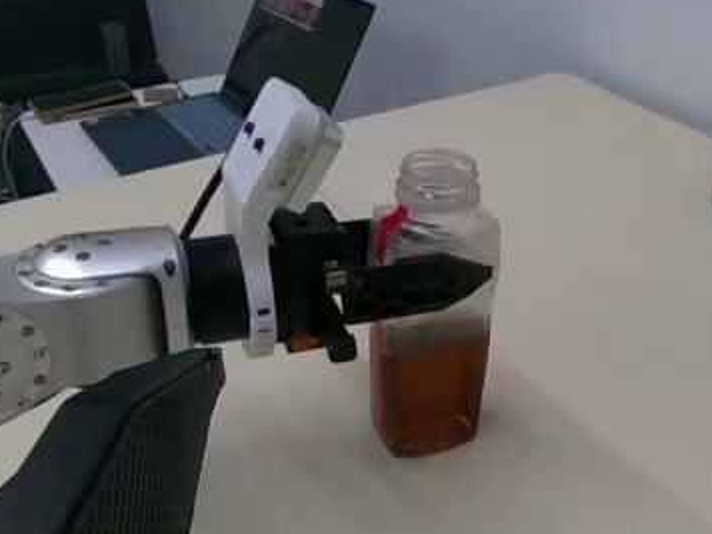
In this photo, of pixel 453,225 and pixel 633,69, the one closer to the camera is pixel 453,225.
Comparing pixel 499,473 and pixel 657,93, the more distant object is pixel 657,93.
From the look of it, pixel 331,505 is 38.4 cm from the camera.
